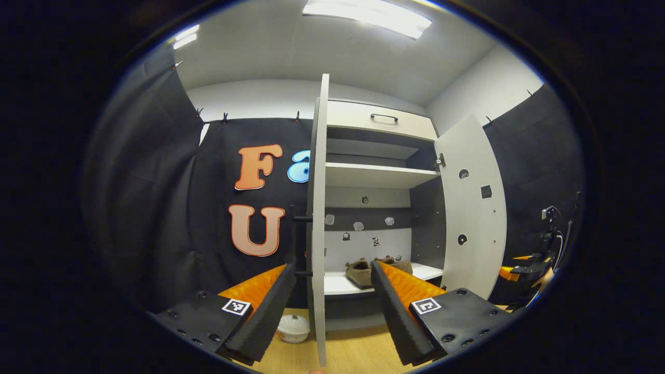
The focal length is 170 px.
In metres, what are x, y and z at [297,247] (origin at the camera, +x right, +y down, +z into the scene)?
(-0.173, 0.334, 0.786)

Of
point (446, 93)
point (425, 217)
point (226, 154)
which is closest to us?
point (425, 217)

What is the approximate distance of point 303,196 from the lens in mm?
850

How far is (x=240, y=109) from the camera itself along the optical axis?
5.553ft

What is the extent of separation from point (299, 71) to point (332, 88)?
61.0 centimetres

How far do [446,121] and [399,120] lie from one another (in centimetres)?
206.6

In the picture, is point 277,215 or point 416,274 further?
point 277,215

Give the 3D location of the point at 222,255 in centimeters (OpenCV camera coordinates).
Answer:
(-62.9, 42.7, 72.9)

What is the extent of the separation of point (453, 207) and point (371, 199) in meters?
0.418

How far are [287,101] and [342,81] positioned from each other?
3.209ft

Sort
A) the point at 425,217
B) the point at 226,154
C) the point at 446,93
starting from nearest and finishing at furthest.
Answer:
the point at 425,217, the point at 226,154, the point at 446,93

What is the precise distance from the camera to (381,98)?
2.160m

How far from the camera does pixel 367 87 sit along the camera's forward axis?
2.127m

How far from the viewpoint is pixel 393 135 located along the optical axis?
0.616m

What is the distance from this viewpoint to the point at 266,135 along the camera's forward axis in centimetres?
97.7

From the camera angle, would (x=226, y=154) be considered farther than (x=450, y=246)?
Yes

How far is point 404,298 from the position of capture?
7.6cm

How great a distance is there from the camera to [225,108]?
1.645 metres

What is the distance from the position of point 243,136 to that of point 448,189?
119.5 cm

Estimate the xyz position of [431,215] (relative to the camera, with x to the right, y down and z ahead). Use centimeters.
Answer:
(44.7, 13.2, 63.7)

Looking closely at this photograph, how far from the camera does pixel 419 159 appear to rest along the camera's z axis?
2.433 feet

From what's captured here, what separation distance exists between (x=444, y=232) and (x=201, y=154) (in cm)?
138.2

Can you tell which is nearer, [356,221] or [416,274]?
[416,274]
